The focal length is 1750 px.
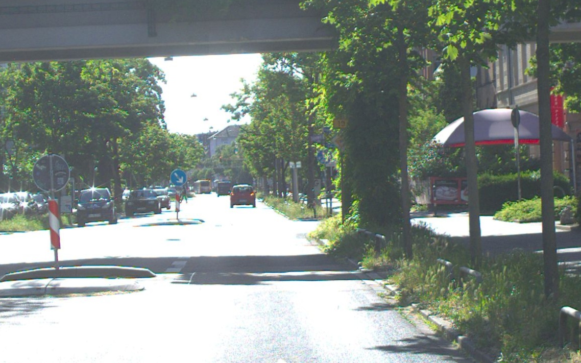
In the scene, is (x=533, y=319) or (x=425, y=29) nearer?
(x=533, y=319)

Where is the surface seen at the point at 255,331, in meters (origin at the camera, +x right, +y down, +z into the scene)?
(-0.36, 1.50, 17.70)

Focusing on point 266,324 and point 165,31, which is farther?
point 165,31

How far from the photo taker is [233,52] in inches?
1682

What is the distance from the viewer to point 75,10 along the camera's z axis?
38972 mm

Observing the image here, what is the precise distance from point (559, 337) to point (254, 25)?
84.9 feet

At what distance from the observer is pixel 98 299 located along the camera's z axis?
2282 centimetres

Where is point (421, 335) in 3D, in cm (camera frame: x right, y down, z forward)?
(127, 149, 1701)

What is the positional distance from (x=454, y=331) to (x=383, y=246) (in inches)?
563

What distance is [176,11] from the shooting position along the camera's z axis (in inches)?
1537

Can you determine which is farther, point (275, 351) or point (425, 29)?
point (425, 29)

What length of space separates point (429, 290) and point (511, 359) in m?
7.20

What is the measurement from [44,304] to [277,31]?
1813 cm

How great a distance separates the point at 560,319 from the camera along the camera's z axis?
14.0m

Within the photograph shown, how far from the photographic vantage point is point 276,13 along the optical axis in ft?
129

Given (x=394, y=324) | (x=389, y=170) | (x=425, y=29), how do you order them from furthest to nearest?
(x=389, y=170), (x=425, y=29), (x=394, y=324)

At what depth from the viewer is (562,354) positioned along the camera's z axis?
43.0 feet

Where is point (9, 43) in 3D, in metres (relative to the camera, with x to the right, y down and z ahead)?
(-6.27, -3.06, 39.03)

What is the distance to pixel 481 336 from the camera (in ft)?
51.9

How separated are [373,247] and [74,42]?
9.65 meters

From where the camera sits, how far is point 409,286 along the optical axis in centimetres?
2325

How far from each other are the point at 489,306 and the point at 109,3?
23.2 meters

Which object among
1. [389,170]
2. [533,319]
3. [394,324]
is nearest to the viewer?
[533,319]
